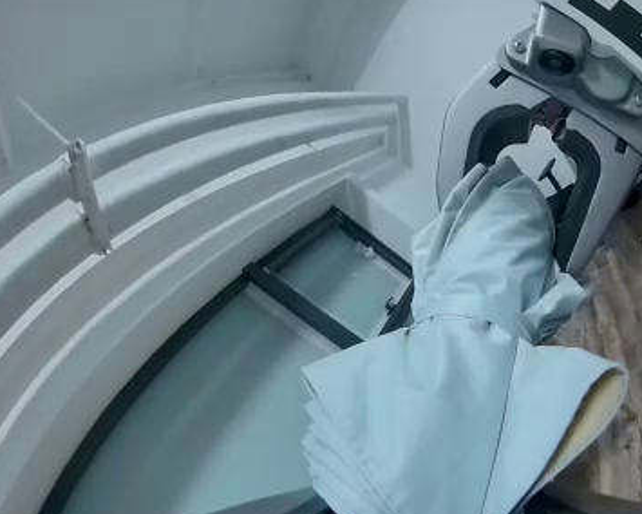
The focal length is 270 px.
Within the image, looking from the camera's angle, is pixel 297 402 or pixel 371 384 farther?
pixel 297 402

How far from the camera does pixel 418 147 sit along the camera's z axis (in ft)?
8.35

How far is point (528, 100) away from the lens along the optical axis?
132 mm

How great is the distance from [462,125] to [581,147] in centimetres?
7.6

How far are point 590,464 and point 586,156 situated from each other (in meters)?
1.25

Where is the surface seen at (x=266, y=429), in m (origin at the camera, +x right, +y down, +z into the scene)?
(-0.308, 0.788, 1.174)

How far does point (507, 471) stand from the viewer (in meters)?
0.05

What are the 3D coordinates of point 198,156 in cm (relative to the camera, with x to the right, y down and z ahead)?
(-51.7, -42.5, 120.3)

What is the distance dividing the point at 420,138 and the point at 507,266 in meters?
2.75

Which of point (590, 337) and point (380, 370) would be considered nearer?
point (380, 370)

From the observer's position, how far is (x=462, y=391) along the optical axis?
72 millimetres

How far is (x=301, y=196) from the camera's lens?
1.80 metres

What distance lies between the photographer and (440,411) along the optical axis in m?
0.07

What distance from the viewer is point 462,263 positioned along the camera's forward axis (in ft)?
0.41

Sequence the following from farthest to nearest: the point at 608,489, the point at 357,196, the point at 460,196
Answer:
the point at 357,196 → the point at 608,489 → the point at 460,196

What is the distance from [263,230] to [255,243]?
0.08 metres

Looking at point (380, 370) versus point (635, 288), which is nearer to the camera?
point (380, 370)

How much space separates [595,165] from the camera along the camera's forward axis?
0.373 ft

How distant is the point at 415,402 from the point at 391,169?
2646 millimetres

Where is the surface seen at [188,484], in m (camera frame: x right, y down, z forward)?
(-0.653, 0.890, 0.938)

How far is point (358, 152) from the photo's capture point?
8.027 feet

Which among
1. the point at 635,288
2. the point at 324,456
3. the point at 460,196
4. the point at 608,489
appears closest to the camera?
the point at 324,456

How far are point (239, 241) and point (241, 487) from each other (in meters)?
1.13
